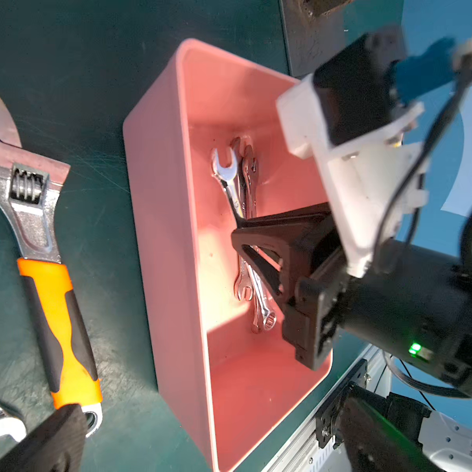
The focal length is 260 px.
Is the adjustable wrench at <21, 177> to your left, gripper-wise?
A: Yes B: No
A: Yes
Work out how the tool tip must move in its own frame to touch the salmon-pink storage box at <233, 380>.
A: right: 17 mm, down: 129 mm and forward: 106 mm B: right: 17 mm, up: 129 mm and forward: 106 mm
A: right: 17 mm, down: 129 mm and forward: 106 mm
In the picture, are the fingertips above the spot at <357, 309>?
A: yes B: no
B: no
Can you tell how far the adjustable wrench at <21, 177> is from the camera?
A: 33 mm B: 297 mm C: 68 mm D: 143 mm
D: 143 mm
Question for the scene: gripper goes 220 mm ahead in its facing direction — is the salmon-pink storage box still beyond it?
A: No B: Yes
A: No
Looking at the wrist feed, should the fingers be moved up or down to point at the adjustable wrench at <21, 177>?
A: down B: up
B: up
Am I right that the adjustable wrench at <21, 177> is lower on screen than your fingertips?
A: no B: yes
A: no
